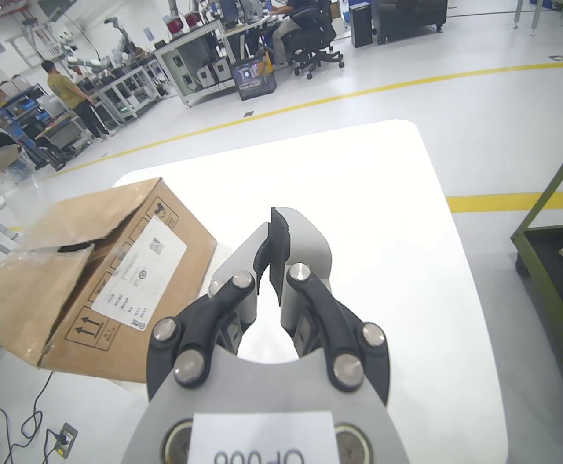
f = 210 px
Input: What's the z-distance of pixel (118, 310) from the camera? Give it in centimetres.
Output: 22.8 centimetres
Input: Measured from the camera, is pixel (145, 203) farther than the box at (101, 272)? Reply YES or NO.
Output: YES
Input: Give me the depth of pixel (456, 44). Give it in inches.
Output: 76.2 inches
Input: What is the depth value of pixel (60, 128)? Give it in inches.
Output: 152.8 inches
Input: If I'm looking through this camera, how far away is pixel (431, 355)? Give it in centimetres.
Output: 20.2 centimetres
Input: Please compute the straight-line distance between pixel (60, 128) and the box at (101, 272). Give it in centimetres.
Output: 580.1 centimetres
